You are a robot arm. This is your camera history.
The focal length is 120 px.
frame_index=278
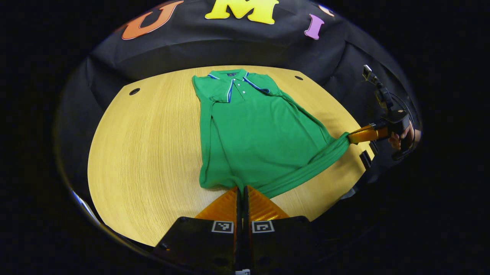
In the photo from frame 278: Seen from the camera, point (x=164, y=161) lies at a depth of 19.5cm.
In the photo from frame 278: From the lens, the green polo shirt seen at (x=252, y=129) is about 26.8cm away.
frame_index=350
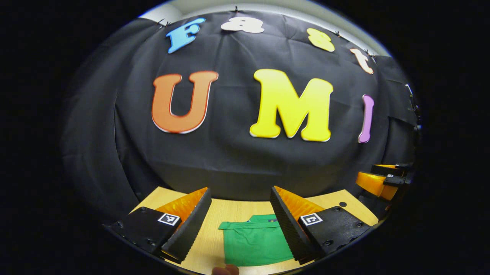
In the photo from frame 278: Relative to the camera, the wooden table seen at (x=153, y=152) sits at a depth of 19.9cm.
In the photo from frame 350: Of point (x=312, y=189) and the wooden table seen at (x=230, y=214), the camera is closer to the wooden table seen at (x=230, y=214).
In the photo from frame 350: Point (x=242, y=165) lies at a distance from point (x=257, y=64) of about 44.6cm.
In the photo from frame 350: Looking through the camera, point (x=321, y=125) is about 42.1cm away.
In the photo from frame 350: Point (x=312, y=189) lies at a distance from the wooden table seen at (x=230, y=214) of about 40.3cm.
